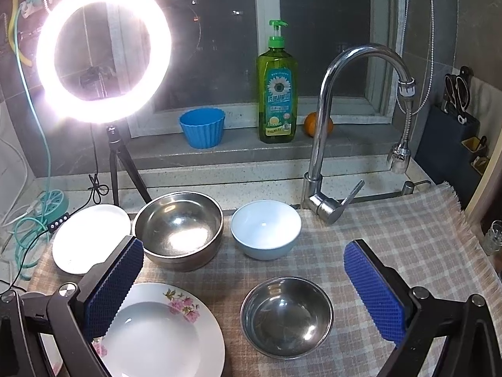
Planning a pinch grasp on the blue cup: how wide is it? 4.0 inches
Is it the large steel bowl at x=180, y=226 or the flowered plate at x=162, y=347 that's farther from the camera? the large steel bowl
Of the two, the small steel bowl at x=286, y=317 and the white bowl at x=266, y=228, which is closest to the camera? the small steel bowl
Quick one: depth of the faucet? 15.4 inches
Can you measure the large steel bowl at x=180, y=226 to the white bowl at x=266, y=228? 5.8 inches
